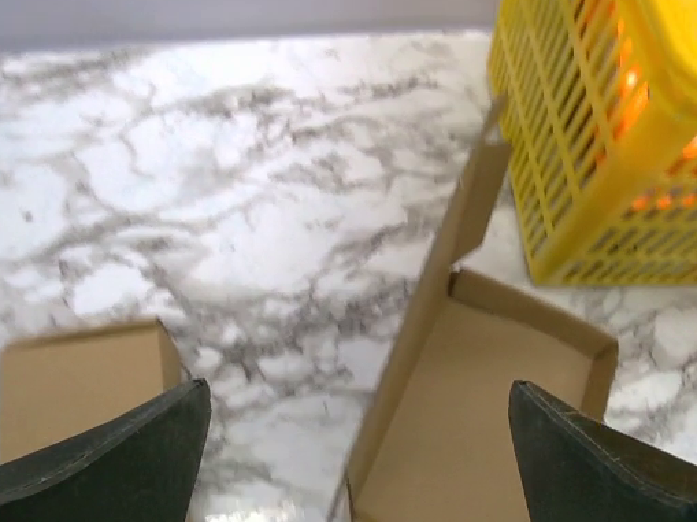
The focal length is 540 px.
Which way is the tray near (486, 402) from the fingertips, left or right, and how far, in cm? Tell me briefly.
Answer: Something like 8.6 cm to the right.
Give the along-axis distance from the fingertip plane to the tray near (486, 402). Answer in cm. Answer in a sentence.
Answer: That'd be 13.3 cm.
